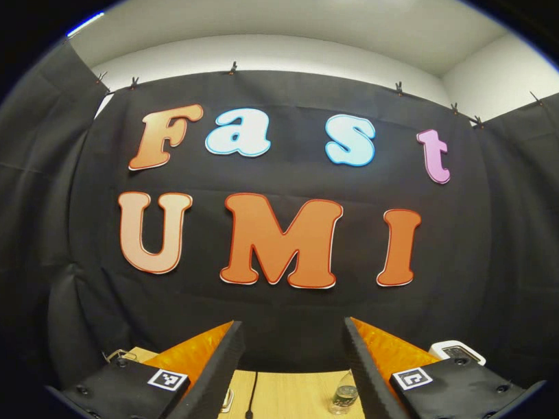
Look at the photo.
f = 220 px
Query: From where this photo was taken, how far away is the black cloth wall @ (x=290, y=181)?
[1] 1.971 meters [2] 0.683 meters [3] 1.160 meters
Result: 2
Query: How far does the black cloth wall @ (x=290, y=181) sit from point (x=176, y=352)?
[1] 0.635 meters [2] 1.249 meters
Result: 1
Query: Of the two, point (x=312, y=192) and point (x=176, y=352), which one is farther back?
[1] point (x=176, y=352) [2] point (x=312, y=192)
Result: 2
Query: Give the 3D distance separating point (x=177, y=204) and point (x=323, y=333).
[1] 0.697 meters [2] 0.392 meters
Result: 1
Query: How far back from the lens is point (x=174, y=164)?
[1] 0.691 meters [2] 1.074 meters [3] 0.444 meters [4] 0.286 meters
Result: 1
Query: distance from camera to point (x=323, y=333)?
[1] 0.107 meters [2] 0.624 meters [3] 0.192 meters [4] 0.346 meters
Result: 2
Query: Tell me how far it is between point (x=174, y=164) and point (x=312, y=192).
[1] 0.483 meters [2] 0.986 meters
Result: 1
